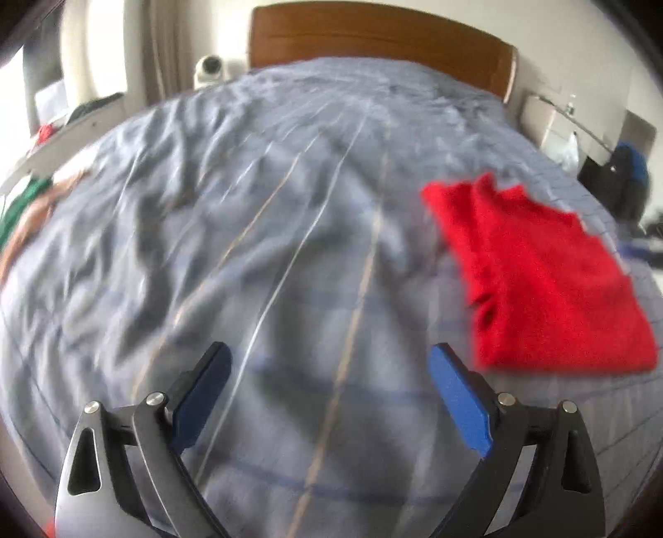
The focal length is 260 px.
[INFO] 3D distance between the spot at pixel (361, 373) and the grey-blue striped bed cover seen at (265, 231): 4.9 in
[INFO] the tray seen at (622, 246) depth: no tray in this image
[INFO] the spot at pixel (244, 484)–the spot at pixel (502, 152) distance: 26.9 in
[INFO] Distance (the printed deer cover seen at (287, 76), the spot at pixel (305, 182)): not visible
